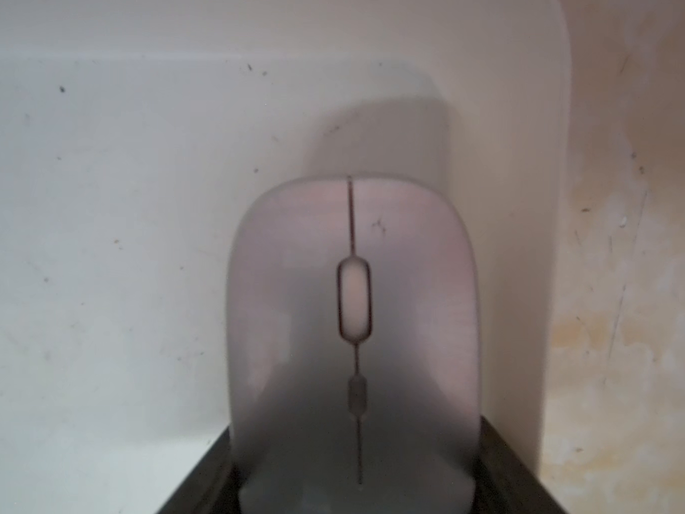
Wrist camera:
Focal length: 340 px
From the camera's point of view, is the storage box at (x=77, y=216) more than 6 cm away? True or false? true
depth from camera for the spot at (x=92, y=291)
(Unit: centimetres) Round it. Roughly 10 cm from the viewpoint.
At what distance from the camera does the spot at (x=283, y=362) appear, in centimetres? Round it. Its depth is about 7 cm.
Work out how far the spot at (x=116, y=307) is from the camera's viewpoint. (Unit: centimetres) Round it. The spot at (x=116, y=307) sits about 10 cm away.
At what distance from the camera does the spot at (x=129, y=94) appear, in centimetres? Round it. Maybe 9 cm.
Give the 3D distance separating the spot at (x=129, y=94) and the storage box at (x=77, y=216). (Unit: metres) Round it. roughly 0.03 m
